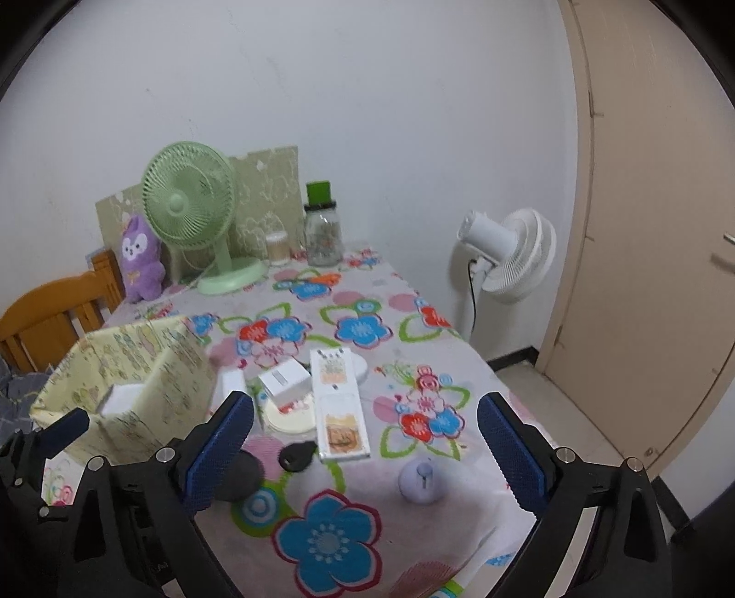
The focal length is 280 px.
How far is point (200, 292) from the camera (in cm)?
55.7
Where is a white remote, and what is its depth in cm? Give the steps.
Pixel: (339, 405)
Opposite edges: (314, 405), (361, 402)
Size in the image = √((361 - 314)² + (405 - 402)²) = 47 px
True size ≈ 4.3 cm
Depth = focal length × true size / size in the image = 280 × 4.3 / 47 = 25.6 cm
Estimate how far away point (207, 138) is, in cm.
51.0
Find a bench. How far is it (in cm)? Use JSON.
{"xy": [395, 529], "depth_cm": 17.0}
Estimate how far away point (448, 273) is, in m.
0.902
